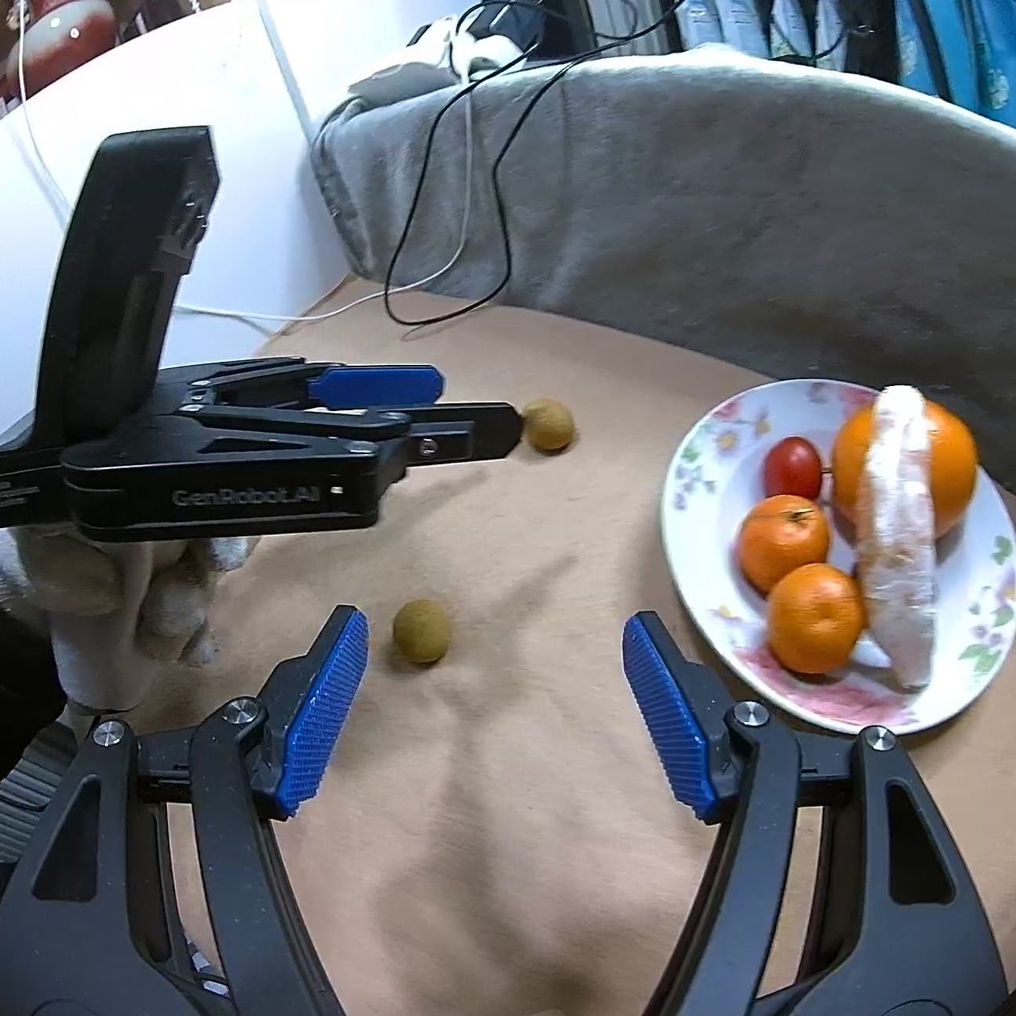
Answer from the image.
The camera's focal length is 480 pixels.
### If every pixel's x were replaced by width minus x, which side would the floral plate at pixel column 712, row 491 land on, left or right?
left

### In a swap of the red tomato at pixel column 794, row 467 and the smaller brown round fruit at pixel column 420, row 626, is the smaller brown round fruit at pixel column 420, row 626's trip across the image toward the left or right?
right

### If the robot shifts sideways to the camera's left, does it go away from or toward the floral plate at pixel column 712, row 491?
away from

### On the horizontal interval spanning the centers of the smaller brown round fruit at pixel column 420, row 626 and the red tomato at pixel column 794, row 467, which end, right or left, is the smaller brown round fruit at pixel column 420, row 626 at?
left

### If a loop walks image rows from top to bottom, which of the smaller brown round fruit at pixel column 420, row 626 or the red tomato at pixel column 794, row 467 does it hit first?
the red tomato

